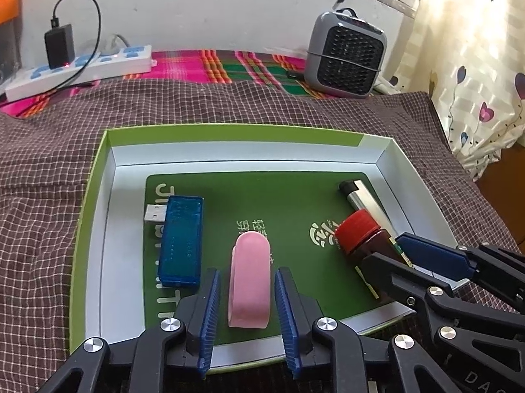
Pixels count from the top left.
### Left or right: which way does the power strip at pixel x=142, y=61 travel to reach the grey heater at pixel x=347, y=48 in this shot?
Right.

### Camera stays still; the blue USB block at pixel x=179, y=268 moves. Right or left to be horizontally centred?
Right.

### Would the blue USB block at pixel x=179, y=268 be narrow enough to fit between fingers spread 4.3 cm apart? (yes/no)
Yes.

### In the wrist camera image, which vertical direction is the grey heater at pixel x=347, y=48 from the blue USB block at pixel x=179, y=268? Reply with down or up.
Up.

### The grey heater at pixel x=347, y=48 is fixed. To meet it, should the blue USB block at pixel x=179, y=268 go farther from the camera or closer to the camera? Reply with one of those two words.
Farther.

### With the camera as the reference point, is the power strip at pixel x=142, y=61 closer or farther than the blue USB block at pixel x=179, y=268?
Farther.

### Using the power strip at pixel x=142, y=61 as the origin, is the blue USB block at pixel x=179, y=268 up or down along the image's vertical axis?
Down.

